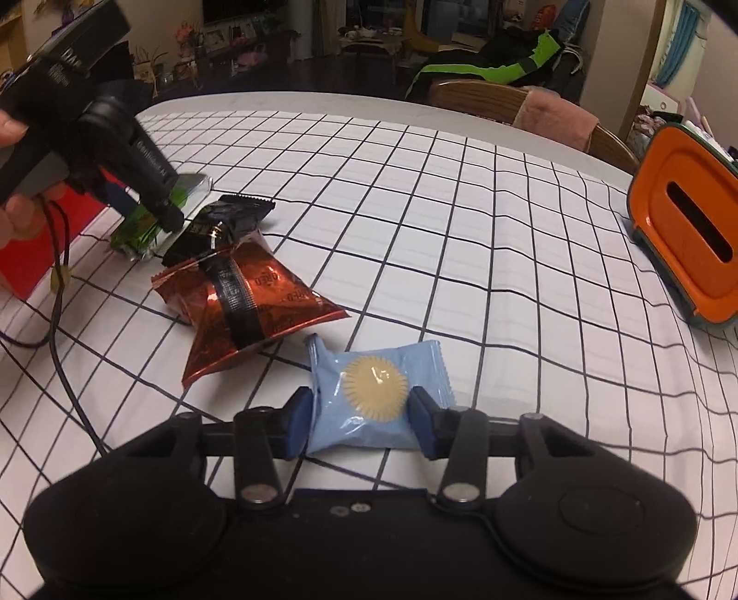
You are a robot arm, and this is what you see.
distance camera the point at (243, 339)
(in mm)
The point at (243, 339) sits about 143 mm away.

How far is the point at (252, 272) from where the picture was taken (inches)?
Looks like 6.2 in.

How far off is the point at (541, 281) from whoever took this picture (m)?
It's about 0.232 m away.

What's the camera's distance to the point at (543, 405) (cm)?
17.3 cm.

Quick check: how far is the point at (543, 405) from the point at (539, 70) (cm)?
~184.5 cm

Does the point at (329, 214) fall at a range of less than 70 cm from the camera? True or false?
True.

